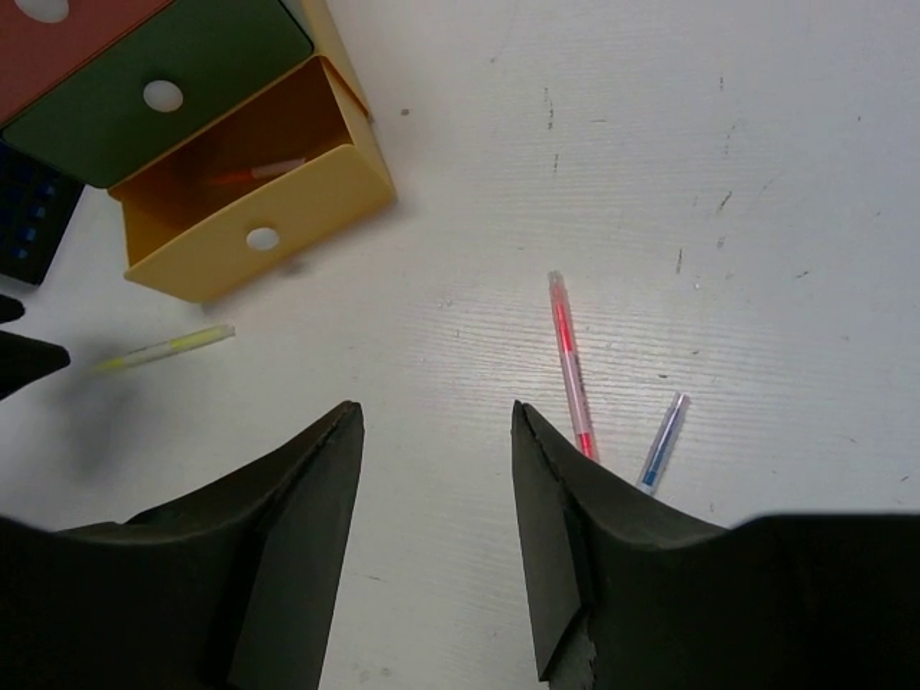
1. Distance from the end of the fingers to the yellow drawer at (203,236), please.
288 mm
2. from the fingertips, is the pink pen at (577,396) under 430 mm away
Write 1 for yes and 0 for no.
1
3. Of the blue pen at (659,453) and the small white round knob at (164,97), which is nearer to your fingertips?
the blue pen
